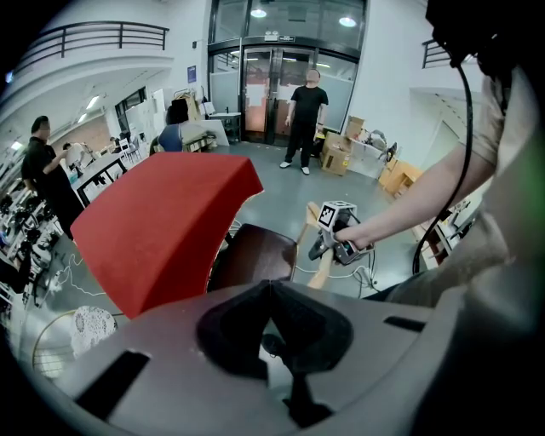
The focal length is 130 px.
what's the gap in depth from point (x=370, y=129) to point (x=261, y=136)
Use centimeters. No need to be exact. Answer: 102 centimeters
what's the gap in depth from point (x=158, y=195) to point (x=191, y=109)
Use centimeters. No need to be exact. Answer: 196 centimeters
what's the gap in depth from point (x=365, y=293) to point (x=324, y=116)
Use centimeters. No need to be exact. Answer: 68 centimeters
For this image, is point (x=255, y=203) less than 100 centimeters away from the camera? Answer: nope
